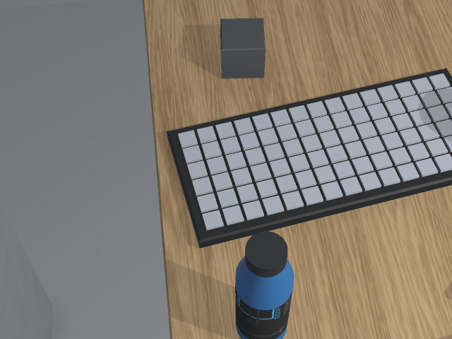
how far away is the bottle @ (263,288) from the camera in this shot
~0.523 m.
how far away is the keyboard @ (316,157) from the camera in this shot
~0.696 m.
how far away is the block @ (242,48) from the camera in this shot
~0.738 m.
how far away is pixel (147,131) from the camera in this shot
~1.891 m.
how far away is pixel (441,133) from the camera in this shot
~0.711 m.
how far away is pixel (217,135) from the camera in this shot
~0.716 m.
